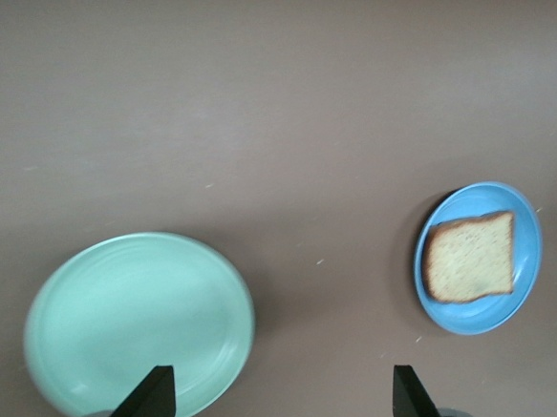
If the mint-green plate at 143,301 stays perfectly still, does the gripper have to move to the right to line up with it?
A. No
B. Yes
A
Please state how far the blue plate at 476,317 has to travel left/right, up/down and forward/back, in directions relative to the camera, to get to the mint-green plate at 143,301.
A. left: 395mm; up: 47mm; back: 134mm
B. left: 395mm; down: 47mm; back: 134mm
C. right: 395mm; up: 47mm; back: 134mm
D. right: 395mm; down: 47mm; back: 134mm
A
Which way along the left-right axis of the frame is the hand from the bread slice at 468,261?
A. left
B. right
A
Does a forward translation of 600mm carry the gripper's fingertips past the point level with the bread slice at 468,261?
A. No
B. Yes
B
